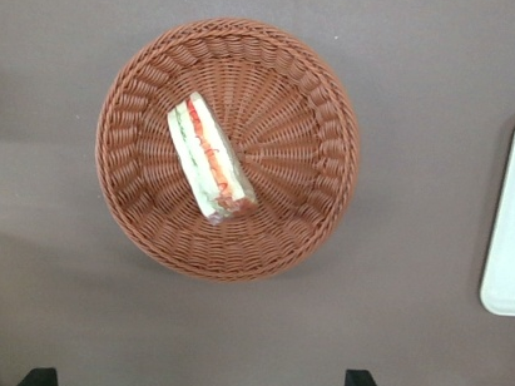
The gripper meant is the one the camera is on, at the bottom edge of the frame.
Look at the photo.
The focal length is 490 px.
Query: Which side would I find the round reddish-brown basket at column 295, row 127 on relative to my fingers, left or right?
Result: right
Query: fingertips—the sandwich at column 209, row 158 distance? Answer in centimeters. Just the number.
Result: 35.7
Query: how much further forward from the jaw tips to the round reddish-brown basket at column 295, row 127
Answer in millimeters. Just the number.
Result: 431
